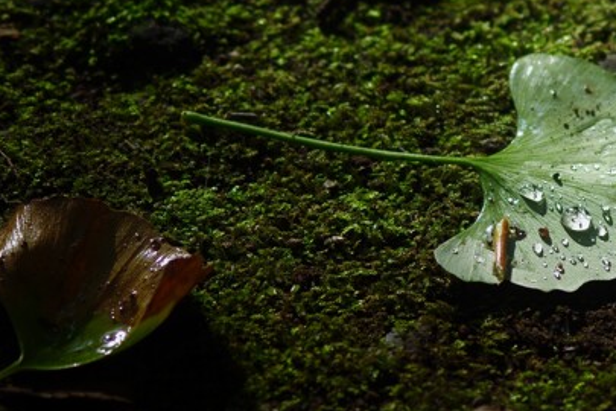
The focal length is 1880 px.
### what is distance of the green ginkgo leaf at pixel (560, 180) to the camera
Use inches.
~14.7 inches

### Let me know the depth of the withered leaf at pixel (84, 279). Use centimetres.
~36.0 centimetres

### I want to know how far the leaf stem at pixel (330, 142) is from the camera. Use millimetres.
~387 millimetres

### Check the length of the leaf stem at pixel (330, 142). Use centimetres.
~5.9 centimetres

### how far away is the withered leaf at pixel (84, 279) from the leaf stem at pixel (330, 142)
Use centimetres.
~5.9 centimetres

